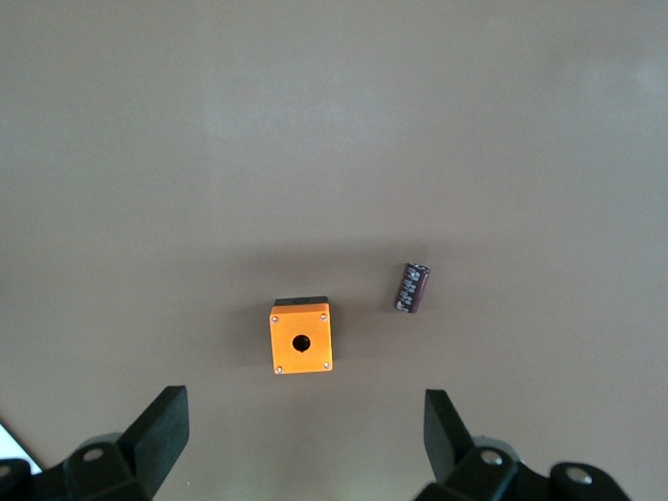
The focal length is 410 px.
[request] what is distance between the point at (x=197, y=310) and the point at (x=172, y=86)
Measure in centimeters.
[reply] 28.4
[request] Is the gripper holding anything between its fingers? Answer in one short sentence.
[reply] No, there is nothing between the gripper's fingers.
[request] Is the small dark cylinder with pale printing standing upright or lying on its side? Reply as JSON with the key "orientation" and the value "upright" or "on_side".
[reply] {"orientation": "on_side"}
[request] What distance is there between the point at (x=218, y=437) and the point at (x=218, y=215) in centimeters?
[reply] 32.2
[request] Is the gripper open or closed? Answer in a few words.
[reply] It is open.
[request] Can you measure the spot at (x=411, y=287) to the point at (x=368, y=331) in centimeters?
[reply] 8.9
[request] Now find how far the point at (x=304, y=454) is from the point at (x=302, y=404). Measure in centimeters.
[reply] 8.2
